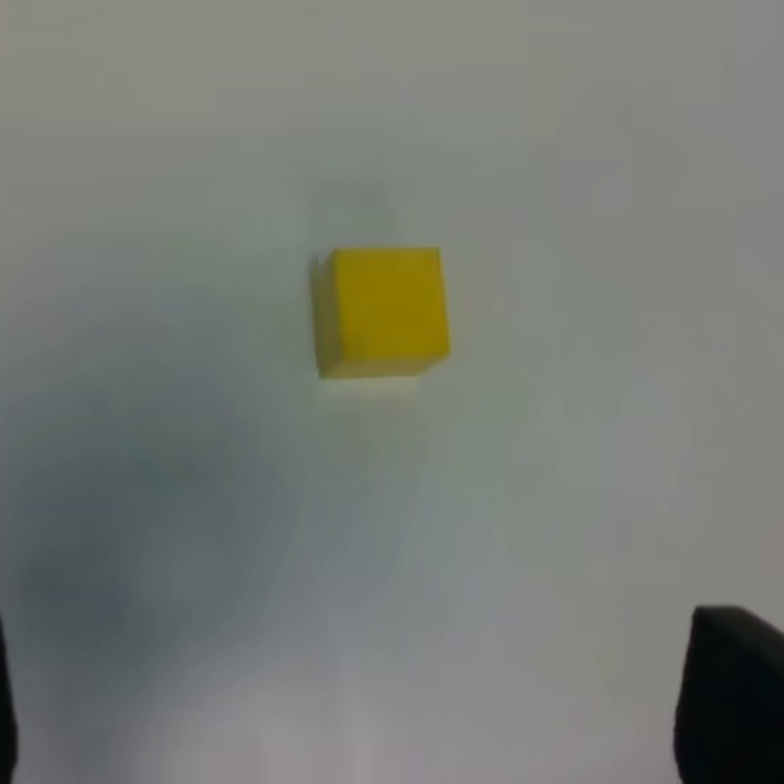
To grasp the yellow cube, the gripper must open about 4.9 cm.
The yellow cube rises 4.0 cm from the table.
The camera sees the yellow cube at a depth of 34.5 cm.
